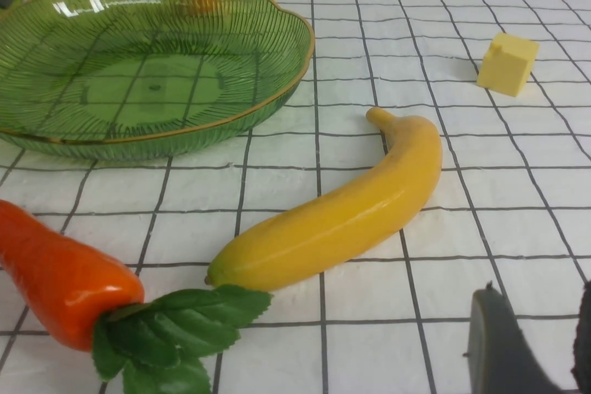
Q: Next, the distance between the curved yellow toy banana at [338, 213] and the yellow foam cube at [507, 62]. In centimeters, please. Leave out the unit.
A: 22.8
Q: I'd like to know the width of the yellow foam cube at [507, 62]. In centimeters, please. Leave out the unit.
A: 3.8
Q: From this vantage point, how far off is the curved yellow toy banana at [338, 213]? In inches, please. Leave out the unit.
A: 10.0
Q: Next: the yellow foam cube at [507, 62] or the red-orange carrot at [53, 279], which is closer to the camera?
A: red-orange carrot
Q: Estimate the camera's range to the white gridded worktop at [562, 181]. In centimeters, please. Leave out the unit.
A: 33.8
